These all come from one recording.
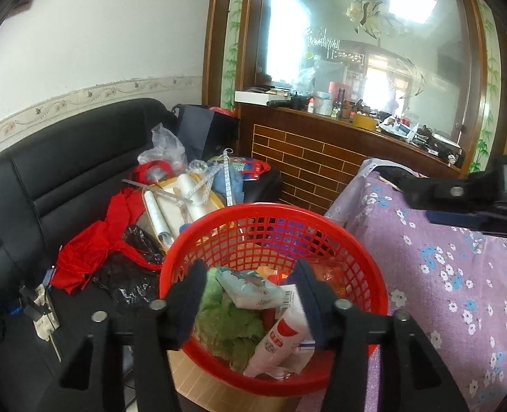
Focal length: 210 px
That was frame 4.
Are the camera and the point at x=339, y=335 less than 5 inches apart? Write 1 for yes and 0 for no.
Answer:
1
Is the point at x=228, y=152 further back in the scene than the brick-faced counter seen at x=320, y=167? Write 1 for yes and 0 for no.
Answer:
1
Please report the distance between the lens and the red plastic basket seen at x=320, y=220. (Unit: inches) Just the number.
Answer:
9.4
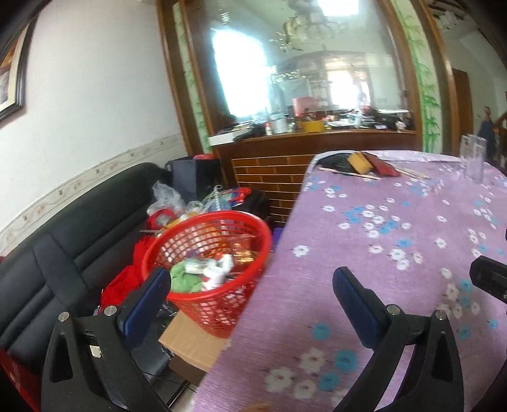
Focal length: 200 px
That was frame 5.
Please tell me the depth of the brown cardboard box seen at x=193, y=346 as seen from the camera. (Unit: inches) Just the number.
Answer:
11.6
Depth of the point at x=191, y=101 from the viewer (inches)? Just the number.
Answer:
49.6
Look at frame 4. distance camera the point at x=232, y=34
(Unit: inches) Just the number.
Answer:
37.3
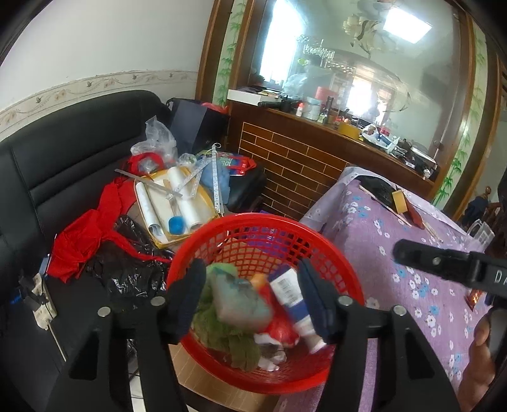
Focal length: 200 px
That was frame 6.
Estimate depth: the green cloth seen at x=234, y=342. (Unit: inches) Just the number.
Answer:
6.5
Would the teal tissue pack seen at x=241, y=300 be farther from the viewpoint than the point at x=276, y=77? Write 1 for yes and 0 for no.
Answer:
0
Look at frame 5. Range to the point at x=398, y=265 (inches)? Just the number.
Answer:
7.9
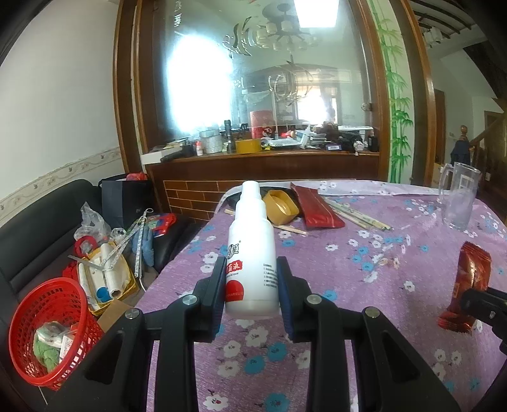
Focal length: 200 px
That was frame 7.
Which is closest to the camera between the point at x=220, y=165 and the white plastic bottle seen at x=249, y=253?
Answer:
white plastic bottle seen at x=249, y=253
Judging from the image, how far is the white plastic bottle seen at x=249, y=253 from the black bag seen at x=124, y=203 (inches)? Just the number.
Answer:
40.0
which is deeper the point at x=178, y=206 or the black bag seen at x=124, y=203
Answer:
point at x=178, y=206
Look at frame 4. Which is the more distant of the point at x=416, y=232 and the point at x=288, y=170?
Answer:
point at x=288, y=170
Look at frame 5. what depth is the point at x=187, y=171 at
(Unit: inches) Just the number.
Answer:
42.2
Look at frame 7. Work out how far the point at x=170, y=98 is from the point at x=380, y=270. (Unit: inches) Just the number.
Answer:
52.4
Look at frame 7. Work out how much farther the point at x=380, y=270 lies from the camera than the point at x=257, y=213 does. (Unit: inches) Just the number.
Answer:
3.8
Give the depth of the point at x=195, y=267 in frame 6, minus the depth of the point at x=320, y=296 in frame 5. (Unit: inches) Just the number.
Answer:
-3.9
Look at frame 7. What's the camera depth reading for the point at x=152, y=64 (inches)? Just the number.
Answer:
33.5
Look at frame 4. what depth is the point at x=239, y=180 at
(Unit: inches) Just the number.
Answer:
34.0
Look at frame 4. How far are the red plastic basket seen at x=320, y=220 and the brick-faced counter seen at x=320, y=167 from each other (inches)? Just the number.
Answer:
29.3
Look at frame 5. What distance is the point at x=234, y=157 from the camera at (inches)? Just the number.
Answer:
46.7
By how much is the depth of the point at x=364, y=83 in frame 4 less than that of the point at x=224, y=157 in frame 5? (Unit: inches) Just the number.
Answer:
17.5
